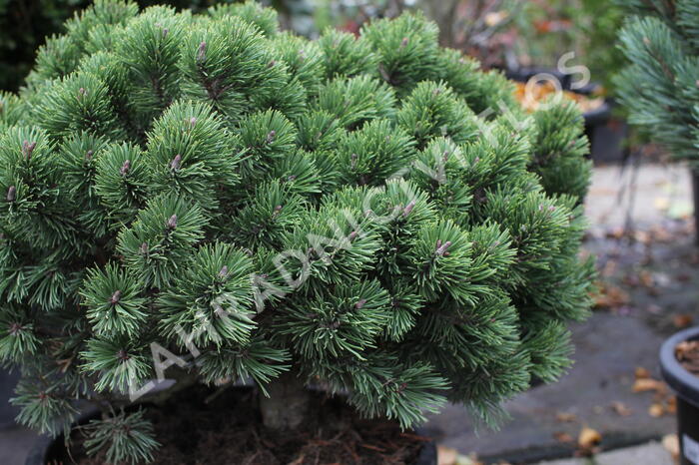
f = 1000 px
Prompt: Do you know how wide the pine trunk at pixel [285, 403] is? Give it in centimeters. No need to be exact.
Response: About 5 cm

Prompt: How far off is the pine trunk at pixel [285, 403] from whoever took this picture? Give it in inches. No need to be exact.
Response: About 37 in

